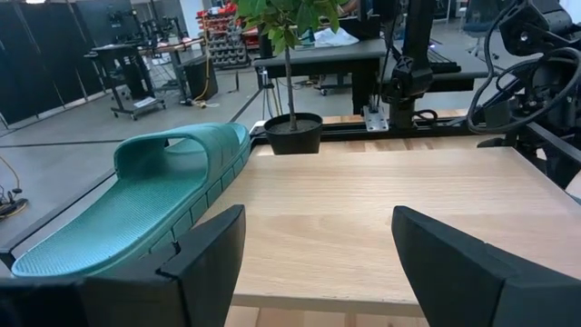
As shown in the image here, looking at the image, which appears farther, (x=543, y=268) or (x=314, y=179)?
(x=314, y=179)

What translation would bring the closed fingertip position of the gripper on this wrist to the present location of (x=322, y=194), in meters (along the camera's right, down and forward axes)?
(0.016, 0.006, 0.152)

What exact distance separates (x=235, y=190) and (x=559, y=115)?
371 mm

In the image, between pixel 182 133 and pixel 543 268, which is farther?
pixel 182 133

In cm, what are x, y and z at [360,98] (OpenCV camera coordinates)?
(23.3, -23.3, 101.2)

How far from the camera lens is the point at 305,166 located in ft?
1.02

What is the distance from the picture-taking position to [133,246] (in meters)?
0.18

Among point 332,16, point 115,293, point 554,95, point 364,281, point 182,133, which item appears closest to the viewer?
point 115,293

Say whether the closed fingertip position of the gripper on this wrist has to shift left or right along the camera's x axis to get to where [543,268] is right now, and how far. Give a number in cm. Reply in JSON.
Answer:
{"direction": "right", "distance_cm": 4.4}

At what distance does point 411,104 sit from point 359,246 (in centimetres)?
54.4

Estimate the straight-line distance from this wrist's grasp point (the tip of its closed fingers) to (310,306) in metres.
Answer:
0.09

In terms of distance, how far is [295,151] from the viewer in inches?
22.19

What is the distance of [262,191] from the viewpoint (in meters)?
0.28

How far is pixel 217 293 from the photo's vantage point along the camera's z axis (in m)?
0.08

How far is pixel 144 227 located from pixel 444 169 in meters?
0.26

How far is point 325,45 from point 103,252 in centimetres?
116.3

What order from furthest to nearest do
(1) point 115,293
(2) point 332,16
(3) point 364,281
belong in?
(2) point 332,16, (3) point 364,281, (1) point 115,293

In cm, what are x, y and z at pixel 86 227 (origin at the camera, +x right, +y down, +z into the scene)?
(-14.7, 4.4, 20.8)

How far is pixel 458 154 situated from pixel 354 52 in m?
0.79

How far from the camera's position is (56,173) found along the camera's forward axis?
2.67 meters

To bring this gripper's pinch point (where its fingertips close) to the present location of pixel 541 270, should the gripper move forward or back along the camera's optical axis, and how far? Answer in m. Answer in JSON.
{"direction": "back", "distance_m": 0.048}

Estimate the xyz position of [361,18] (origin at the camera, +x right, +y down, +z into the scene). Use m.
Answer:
(0.284, -0.611, 1.210)

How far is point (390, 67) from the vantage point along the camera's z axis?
73.0 cm

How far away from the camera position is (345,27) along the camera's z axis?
123.0cm

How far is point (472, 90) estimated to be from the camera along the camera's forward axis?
902 millimetres

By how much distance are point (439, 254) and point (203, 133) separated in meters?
0.23

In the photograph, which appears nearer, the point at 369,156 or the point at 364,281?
the point at 364,281
